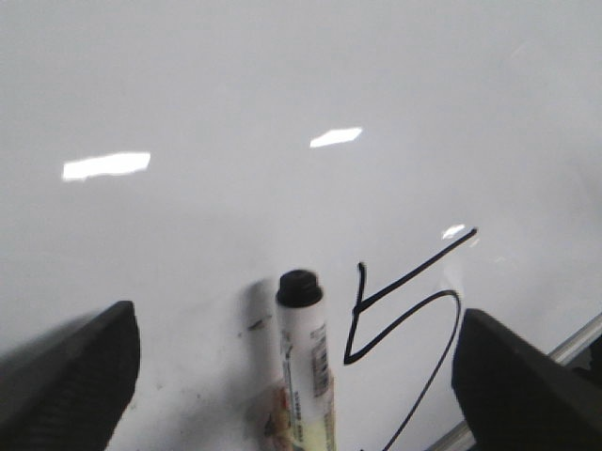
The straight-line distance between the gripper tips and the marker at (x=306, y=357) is 2 inches.
